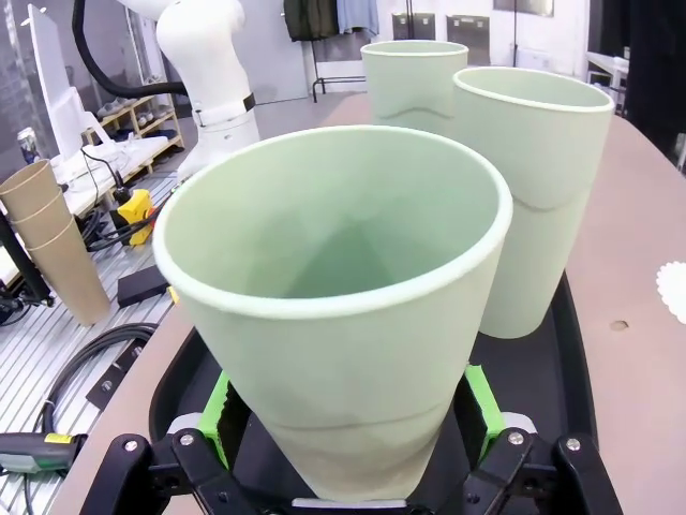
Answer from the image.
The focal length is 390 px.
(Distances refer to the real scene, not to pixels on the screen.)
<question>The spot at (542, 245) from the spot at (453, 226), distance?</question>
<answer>The real-world distance between the spot at (542, 245) and the spot at (453, 226) is approximately 4.0 in.</answer>
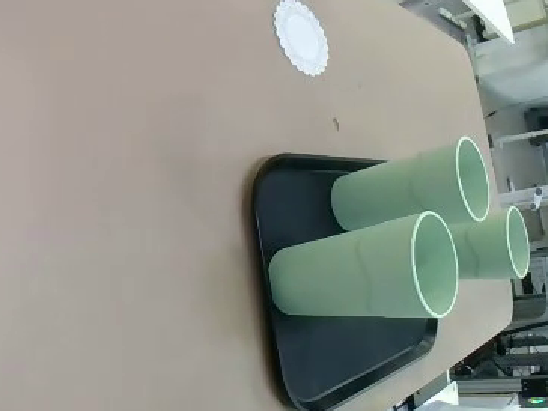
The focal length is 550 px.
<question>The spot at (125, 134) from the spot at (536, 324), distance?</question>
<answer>The real-world distance between the spot at (125, 134) and the spot at (536, 324) is approximately 93.1 in.</answer>
